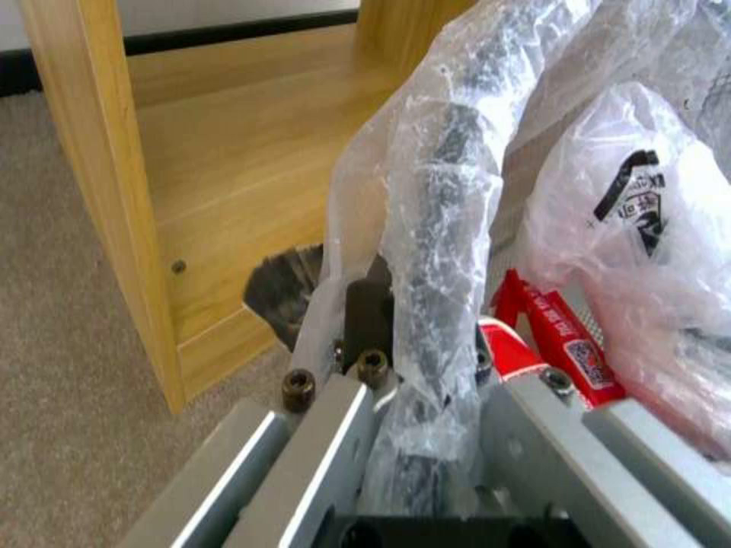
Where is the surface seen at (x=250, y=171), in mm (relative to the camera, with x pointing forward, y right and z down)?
(499, -152, -106)

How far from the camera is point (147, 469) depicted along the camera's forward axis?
0.375 metres

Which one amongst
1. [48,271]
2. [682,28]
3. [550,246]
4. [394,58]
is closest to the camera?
[682,28]

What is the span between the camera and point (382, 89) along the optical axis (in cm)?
70.9

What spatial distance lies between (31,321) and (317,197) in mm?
353

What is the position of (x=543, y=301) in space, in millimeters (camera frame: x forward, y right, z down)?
(207, 101, 11)

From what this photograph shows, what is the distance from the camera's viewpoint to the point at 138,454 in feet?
1.247

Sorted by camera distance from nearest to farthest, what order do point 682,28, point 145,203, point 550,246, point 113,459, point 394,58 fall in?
1. point 682,28
2. point 550,246
3. point 145,203
4. point 113,459
5. point 394,58

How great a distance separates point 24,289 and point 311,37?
22.43 inches

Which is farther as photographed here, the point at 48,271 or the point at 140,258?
the point at 48,271

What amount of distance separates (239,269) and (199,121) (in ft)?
0.727

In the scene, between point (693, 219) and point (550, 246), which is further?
point (550, 246)

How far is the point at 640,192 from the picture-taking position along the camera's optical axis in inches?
6.86

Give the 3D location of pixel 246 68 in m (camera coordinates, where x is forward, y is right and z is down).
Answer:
(0.622, -0.198, -0.263)

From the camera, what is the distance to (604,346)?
7.70 inches

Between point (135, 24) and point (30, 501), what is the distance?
0.579m

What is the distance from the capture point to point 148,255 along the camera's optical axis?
0.900 feet

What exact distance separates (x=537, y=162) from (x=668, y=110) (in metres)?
0.059

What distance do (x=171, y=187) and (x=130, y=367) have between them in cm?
16.6

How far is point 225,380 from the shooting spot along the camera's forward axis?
43.6 cm

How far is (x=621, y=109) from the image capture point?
176 millimetres

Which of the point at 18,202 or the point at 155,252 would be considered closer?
the point at 155,252

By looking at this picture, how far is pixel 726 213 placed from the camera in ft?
0.542
